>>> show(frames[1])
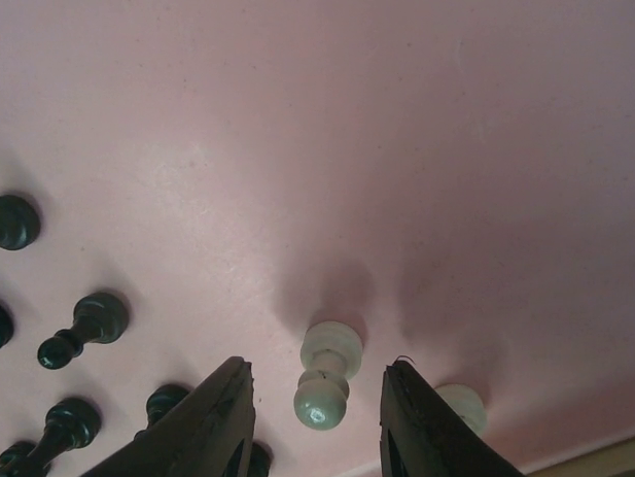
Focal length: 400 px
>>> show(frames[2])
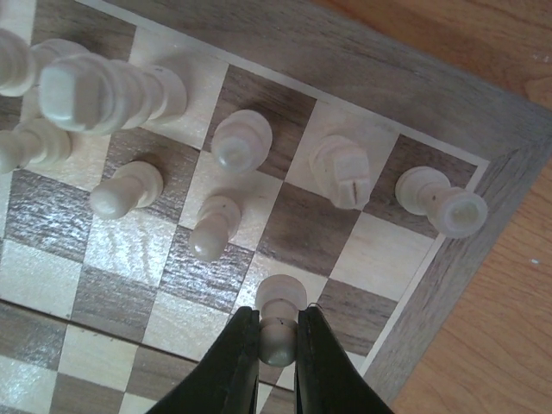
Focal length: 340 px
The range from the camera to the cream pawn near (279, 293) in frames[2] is 100 mm.
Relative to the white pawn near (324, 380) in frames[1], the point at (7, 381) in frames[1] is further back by 50 mm.
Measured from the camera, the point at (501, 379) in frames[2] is 180 mm away.
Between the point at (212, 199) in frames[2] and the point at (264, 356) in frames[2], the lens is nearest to the point at (264, 356) in frames[2].
